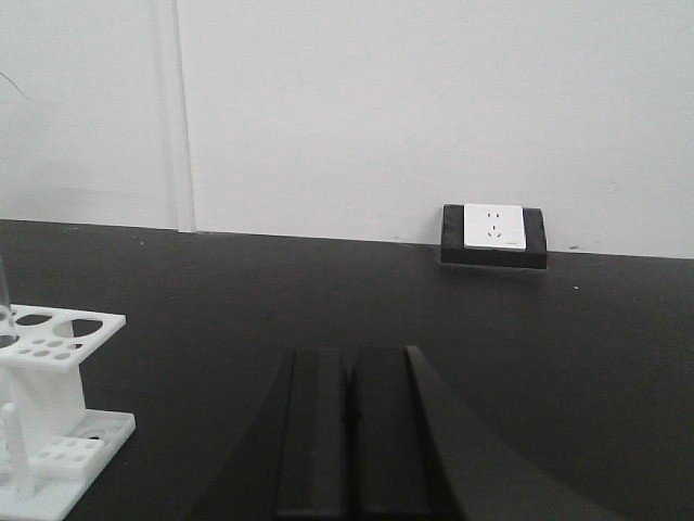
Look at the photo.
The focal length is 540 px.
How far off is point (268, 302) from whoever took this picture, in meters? approx. 0.651 meters
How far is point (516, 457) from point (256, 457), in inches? approx. 1.5 inches
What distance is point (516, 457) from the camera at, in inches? approx. 3.1 inches
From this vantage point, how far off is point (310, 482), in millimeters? approx. 73 millimeters
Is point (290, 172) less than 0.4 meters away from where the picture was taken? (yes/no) no
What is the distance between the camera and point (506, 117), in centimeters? approx. 80.0 centimeters
